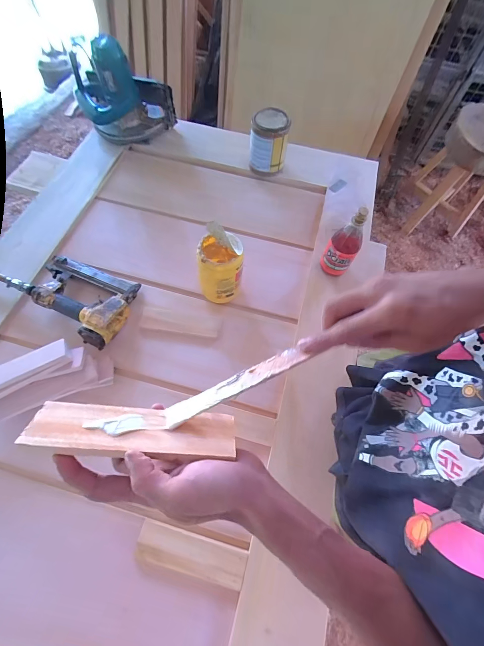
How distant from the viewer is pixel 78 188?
862 mm

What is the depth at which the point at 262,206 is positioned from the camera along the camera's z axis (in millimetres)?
827

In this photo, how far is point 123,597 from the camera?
1.519ft

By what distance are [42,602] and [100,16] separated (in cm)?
269.0

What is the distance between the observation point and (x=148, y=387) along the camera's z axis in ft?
1.973

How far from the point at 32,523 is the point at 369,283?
2.165 ft

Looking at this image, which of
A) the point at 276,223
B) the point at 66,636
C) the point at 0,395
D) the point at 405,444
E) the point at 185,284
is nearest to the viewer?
the point at 405,444

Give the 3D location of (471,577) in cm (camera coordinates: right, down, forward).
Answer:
(17.6, 19.5, 22.5)

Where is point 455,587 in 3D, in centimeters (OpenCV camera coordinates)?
(16.9, 21.0, 23.3)

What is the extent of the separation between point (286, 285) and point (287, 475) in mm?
413

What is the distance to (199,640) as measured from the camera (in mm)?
446

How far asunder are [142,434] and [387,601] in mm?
253

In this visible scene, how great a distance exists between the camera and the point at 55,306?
0.618m

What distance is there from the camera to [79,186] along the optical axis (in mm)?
861

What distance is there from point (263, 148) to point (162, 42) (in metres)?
1.490

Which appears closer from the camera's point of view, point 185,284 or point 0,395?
point 0,395

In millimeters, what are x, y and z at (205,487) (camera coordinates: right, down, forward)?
(-28, 126, 224)

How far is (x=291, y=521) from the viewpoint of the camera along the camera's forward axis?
0.247 m

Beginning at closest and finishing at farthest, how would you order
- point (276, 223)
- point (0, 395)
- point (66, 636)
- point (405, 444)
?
point (405, 444) < point (66, 636) < point (0, 395) < point (276, 223)

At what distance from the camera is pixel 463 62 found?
1665mm

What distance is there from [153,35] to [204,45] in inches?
21.24

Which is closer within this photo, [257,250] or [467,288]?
[467,288]

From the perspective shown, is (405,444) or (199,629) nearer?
(405,444)
